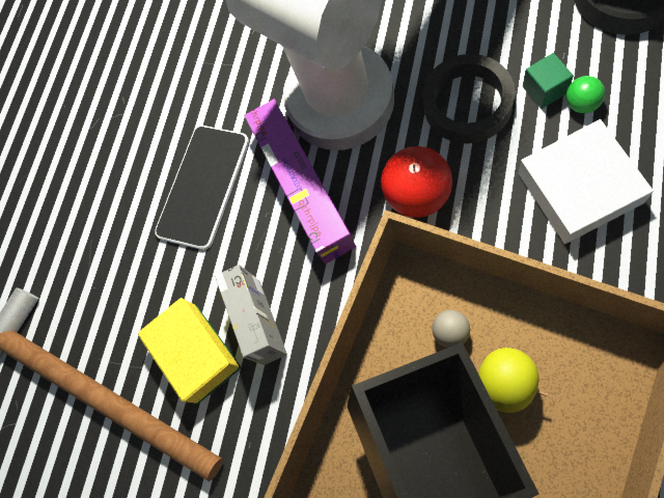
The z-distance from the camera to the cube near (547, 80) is 62.7 centimetres.
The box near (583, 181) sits 58.7 centimetres from the camera.
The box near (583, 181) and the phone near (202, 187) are 42.5 centimetres apart.
